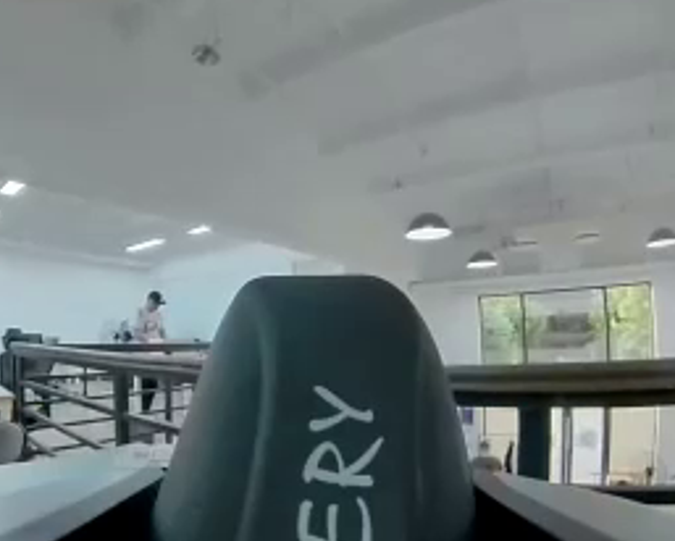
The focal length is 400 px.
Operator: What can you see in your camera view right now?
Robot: A dark, rounded object with white lettering stands in front of me, with metal railings, a person on the left, hanging lamps and large windows in a bright white room behind it.
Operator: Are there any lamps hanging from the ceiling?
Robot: Yes, there are.
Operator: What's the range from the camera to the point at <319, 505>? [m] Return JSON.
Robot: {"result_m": 0.07}
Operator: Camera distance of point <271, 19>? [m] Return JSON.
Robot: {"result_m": 3.02}
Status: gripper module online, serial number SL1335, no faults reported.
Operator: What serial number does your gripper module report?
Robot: SL1335
